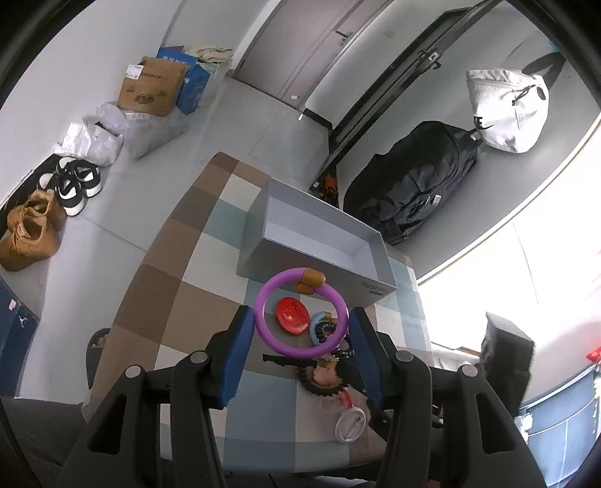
If the black bag at x=405, y=183 were pushed directly toward the centre of the photo, which way would it move in the image, right or left? Answer in JSON. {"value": "left"}
If the image centre were the origin and the x-axis pointed left, would the black bag at x=405, y=183's x value be positive or negative? Answer in JSON. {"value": "negative"}
